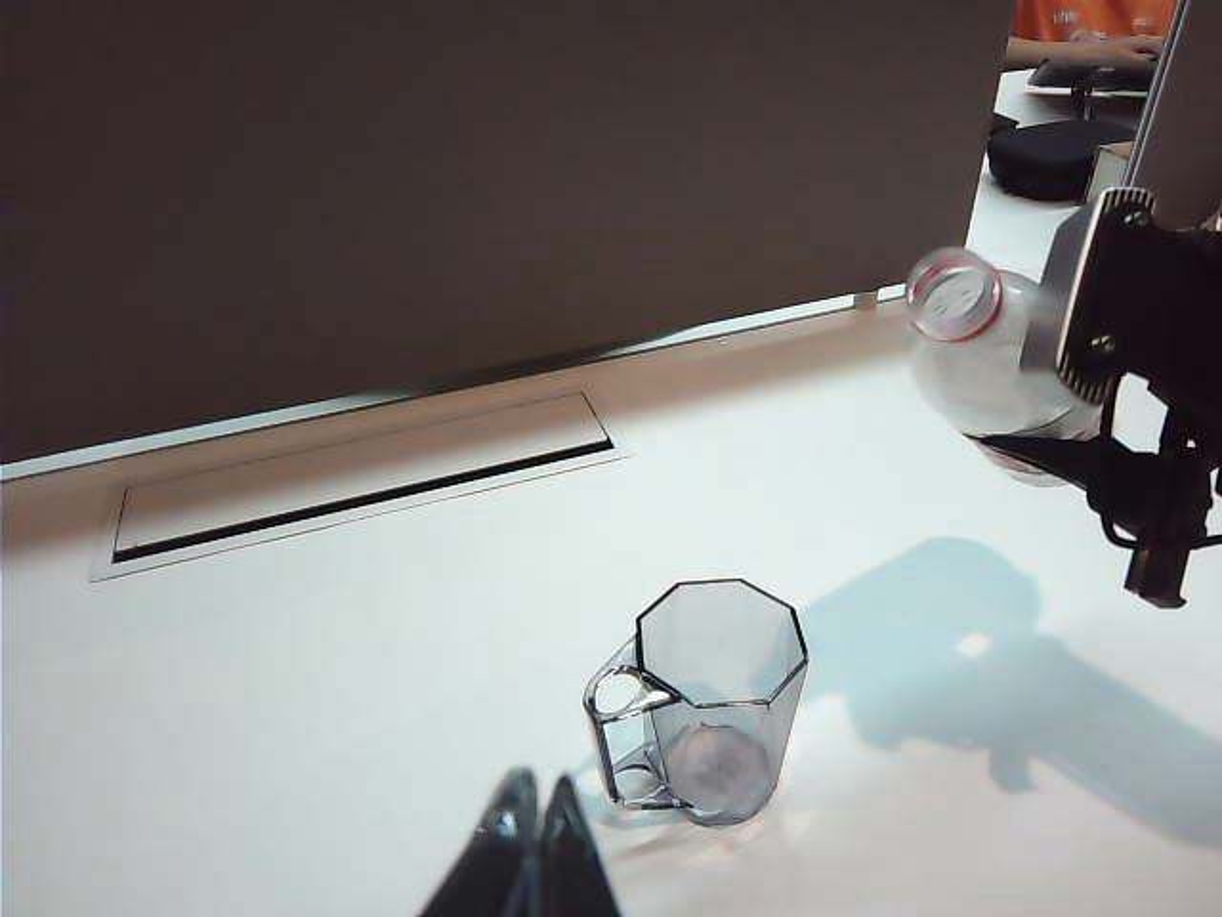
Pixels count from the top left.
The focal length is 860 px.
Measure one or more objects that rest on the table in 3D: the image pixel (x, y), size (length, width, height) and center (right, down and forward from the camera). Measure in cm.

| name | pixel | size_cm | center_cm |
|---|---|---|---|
| clear glass mug | [694, 715] | [10.9, 9.4, 10.4] | [3.7, 11.9, 43.8] |

